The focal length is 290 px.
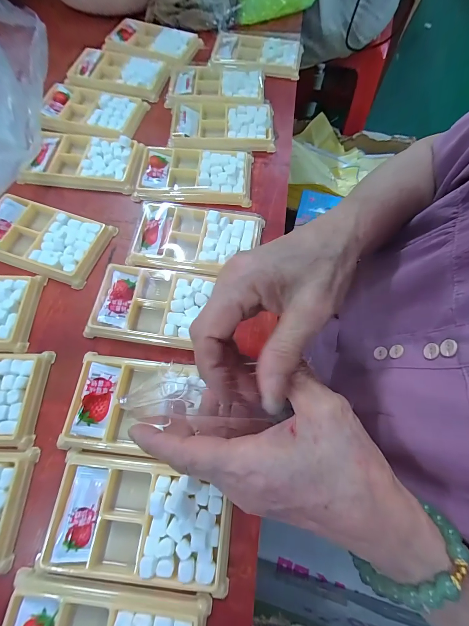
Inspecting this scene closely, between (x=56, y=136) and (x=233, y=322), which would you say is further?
(x=56, y=136)

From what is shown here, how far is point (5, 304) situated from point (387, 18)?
3.740 ft

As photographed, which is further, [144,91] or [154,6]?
[154,6]

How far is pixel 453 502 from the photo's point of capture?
0.619 ft

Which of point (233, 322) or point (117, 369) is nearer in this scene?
point (233, 322)

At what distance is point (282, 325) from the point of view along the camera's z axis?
15.6 cm

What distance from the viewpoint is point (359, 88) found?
995mm

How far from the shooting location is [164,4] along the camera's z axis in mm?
446

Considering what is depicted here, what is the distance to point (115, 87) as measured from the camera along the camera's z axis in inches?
15.61

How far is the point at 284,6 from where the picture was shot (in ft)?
1.550

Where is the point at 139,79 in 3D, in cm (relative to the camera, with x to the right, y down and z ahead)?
(-13.1, -32.2, 39.4)

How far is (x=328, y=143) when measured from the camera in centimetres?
98.5

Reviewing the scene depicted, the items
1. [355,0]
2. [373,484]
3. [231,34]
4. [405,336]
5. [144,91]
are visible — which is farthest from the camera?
[355,0]

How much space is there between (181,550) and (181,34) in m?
0.633

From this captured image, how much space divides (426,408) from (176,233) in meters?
0.271

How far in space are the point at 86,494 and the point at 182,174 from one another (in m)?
0.332

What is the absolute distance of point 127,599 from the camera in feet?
0.638

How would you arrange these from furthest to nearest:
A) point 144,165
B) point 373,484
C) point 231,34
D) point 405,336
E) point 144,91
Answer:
point 231,34
point 144,91
point 144,165
point 405,336
point 373,484

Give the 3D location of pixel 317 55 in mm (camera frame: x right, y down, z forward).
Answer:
(226, -700, 776)

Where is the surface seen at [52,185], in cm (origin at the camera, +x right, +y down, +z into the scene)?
(-21.6, -15.2, 34.0)

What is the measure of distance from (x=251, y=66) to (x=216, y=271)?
0.344 metres

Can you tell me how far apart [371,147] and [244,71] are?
2.542 ft

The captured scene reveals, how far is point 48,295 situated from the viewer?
28.9cm
